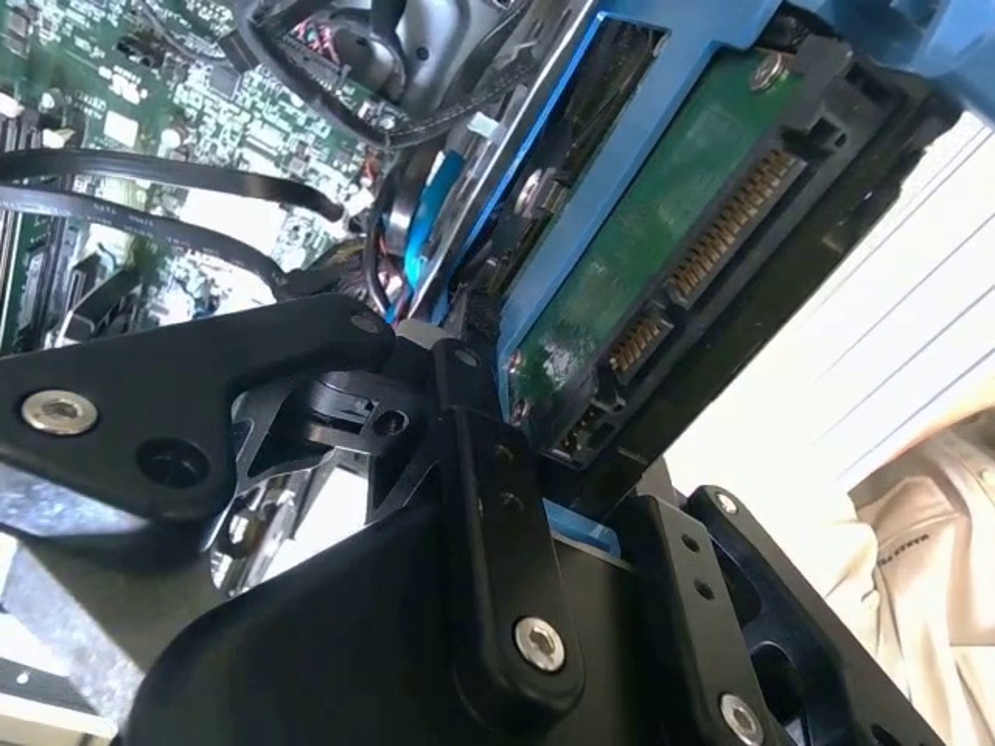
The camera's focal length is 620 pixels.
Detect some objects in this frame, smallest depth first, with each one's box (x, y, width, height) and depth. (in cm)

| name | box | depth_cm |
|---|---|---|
| green motherboard | [510, 53, 288, 350] | 9.3 |
| black cable | [235, 0, 303, 149] | 12.9 |
| black cable | [0, 183, 289, 117] | 14.7 |
| black cable | [0, 149, 344, 73] | 15.3 |
| black cable | [442, 0, 88, 109] | 20.3 |
| blue cable | [404, 151, 61, 140] | 21.6 |
| black cable | [362, 174, 31, 143] | 24.5 |
| black cable | [288, 236, 79, 62] | 26.1 |
| black cable | [134, 0, 95, 65] | 26.7 |
| green motherboard | [0, 0, 365, 354] | 27.5 |
| beige cloth | [785, 432, 210, 314] | 51.6 |

